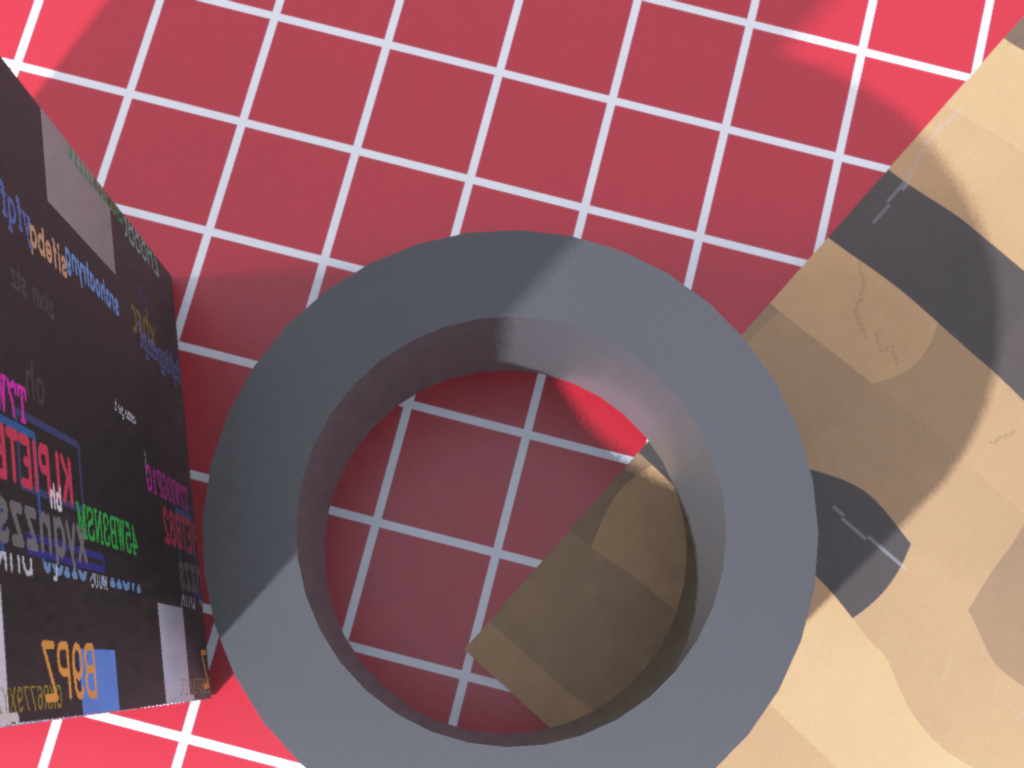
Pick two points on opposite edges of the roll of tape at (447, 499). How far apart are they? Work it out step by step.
Real size ~ 10.8 cm
Endpoints: (206, 499), (814, 499)
Size in pixels = 814 - 206 = 608 px
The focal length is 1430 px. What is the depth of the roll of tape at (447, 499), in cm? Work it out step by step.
Distance from the camera = focal length * real size / size in pixels = 1430 * 10.8 / 608 = 25.4 cm
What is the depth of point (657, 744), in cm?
24.6
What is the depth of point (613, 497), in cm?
30.2
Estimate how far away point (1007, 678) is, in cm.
29.7
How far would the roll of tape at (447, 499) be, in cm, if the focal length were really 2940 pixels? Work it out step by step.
Distance from the camera = focal length * real size / size in pixels = 2940 * 10.8 / 608 = 52.2 cm
